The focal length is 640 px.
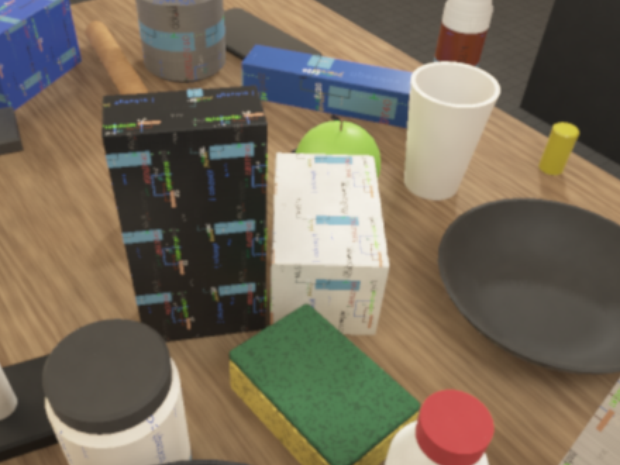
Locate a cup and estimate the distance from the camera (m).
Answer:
(445, 126), 0.503 m

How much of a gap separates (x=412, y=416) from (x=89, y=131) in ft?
1.373

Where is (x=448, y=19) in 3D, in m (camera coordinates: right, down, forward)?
(0.130, -0.199, 0.615)

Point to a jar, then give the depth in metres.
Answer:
(114,400), 0.275 metres

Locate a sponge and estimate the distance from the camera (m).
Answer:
[321, 398], 0.362 m

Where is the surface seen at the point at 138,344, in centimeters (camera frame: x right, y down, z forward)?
(-8.2, 5.3, 29.9)

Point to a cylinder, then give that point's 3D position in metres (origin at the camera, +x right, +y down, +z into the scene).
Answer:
[558,148], at (0.220, -0.074, 0.578)

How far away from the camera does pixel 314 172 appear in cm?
46.6

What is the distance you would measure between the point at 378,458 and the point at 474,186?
0.295 meters

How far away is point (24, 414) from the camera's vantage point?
0.367 metres

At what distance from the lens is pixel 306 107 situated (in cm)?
65.7

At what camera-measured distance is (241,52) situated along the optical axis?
723 mm

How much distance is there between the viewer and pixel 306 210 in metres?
0.435

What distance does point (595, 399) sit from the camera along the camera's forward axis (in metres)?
0.418

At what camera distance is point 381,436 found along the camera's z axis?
0.347 meters

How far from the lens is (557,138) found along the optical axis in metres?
0.574
